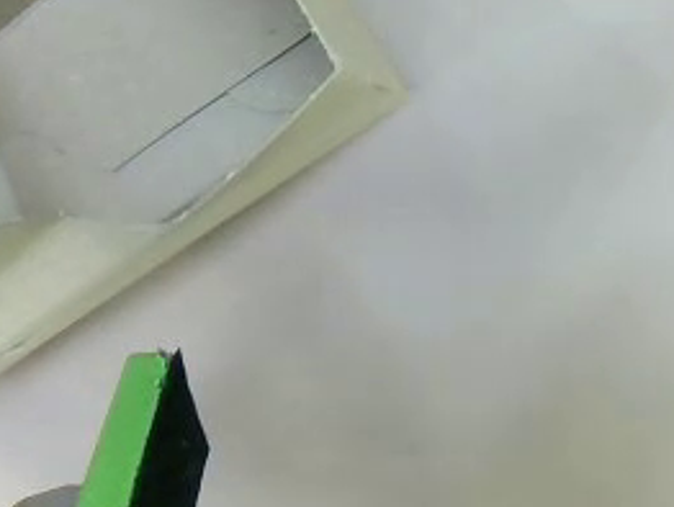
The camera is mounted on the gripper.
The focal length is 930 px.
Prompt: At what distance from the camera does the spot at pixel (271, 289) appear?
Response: ~25.4 centimetres

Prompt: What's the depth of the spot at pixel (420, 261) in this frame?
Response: ~24.4 centimetres

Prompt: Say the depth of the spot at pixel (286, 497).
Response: ~25.8 centimetres

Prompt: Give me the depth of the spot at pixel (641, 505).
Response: ~23.6 centimetres

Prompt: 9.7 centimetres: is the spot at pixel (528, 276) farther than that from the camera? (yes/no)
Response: yes

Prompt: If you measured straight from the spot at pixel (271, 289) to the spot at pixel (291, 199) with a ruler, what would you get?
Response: ~2.5 centimetres

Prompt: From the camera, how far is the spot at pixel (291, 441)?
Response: ~25.6 centimetres

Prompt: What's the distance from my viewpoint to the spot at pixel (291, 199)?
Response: ~25.1 centimetres

